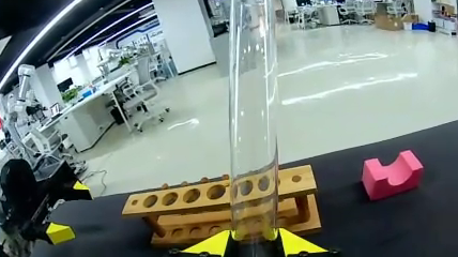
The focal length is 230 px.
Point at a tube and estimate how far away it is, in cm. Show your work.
Location: (252, 17)
Edges: (231, 170), (277, 170)
Size in the image = 277 - 231 = 46 px
Actual size ≈ 1.9 cm
Depth = focal length * actual size / size in the image = 230 * 1.9 / 46 = 9.5 cm
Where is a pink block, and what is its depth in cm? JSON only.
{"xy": [397, 178], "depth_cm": 26.4}
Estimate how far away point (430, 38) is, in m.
3.574
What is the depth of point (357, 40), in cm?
395.6
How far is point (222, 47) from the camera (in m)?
3.401
